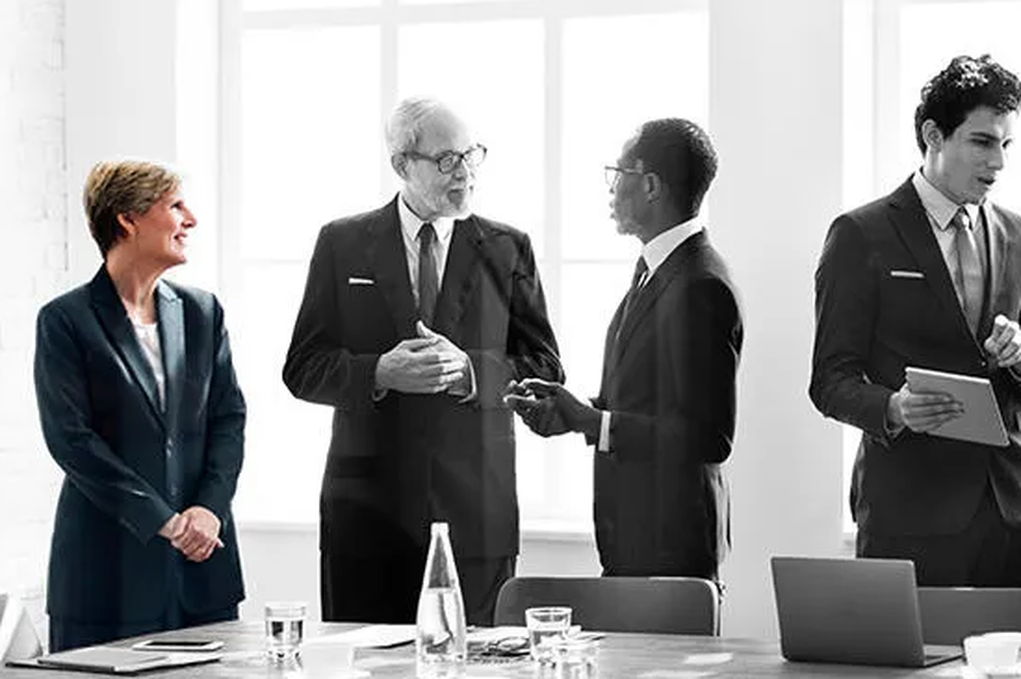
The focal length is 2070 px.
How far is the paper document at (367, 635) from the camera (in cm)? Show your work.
Endpoints: (307, 639), (415, 639)
Actual span ≈ 23.4 cm
Span in the image = 415 − 307 = 108 px
Distance = focal length × actual span / span in the image = 2070 × 23.4 / 108 = 448.5 cm
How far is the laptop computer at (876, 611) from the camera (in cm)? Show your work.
Endpoints: (780, 645), (959, 651)
Actual span ≈ 34.0 cm
Span in the image = √((959 − 780)² + (651 − 645)²) = 179 px
Distance = focal length × actual span / span in the image = 2070 × 34.0 / 179 = 393.2 cm
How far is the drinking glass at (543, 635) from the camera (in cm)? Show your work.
Endpoints: (543, 606), (543, 663)
Actual span ≈ 10.7 cm
Span in the image = 663 − 606 = 57 px
Distance = focal length × actual span / span in the image = 2070 × 10.7 / 57 = 388.6 cm
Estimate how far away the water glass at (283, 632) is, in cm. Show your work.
Endpoints: (284, 602), (284, 662)
Actual span ≈ 12.1 cm
Span in the image = 662 − 602 = 60 px
Distance = focal length × actual span / span in the image = 2070 × 12.1 / 60 = 417.4 cm
